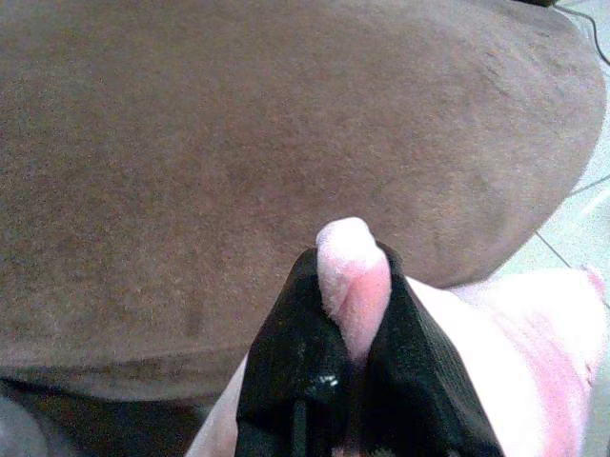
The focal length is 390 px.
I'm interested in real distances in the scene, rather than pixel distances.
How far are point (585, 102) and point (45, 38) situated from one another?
41.2 cm

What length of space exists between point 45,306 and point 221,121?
0.433 feet

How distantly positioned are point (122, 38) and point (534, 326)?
11.43 inches

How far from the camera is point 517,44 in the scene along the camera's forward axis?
13.16 inches

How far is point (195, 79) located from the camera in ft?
0.783

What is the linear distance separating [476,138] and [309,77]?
0.117 metres

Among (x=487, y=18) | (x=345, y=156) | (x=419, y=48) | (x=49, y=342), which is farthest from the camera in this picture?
(x=487, y=18)

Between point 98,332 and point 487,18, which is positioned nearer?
point 98,332

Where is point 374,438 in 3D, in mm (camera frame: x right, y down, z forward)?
(11, 34, 62)

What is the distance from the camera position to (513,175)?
25.9 cm

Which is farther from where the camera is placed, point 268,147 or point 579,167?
point 579,167

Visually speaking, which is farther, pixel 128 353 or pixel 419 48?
pixel 419 48

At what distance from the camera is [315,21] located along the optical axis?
29.0 centimetres

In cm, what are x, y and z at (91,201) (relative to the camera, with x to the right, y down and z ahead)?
(-11.0, -1.3, 20.0)

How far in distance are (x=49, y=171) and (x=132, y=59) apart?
8.9cm

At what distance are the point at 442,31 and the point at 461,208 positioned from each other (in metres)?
0.162

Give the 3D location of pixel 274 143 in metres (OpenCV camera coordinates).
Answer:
(-0.018, -0.049, 0.225)

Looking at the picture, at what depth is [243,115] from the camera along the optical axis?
23.0 cm

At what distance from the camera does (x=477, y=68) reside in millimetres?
291

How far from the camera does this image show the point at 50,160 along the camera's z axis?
8.07 inches

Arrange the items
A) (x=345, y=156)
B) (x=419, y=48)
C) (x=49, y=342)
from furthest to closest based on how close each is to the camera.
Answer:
1. (x=419, y=48)
2. (x=345, y=156)
3. (x=49, y=342)

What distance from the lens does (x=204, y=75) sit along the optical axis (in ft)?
0.791

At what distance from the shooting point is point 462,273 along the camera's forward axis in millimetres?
241
